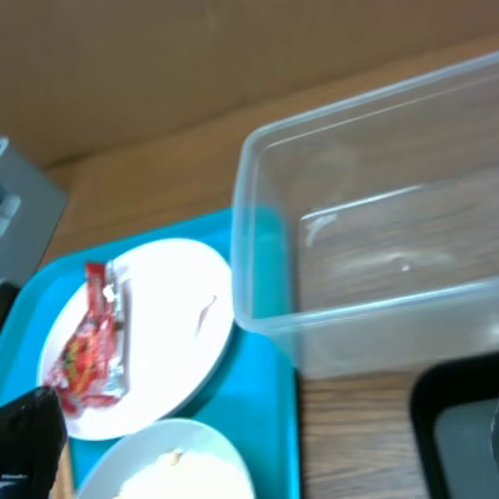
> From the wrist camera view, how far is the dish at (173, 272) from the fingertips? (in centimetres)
That's about 34.6 centimetres.
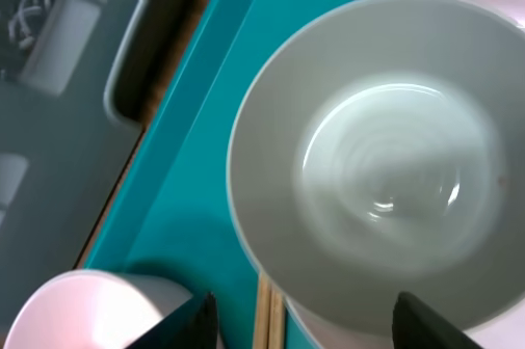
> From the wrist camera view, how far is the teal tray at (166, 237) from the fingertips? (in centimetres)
That's about 13.7 centimetres.
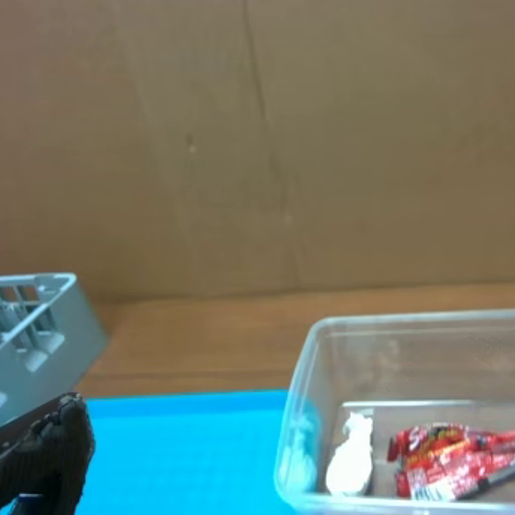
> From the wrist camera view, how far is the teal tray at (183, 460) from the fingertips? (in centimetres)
That's about 41.6 centimetres.
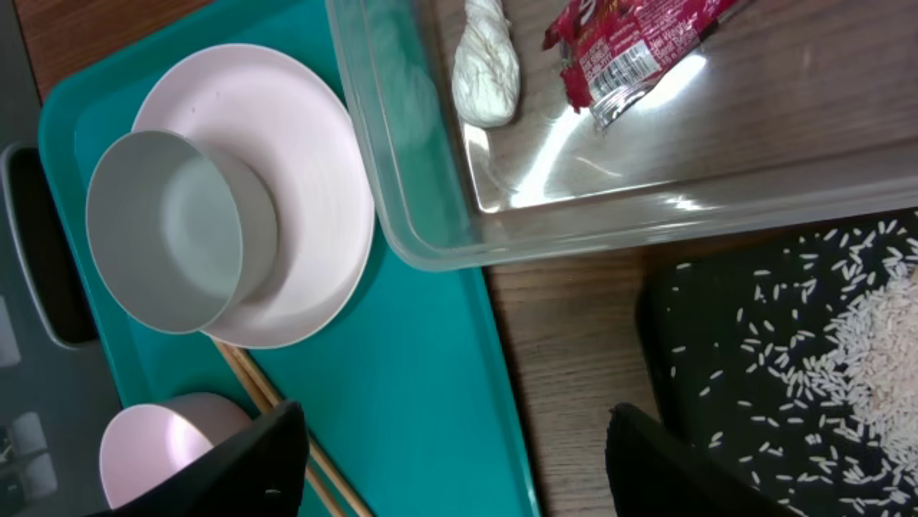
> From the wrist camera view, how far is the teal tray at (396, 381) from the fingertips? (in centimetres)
That's about 21.1 centimetres.
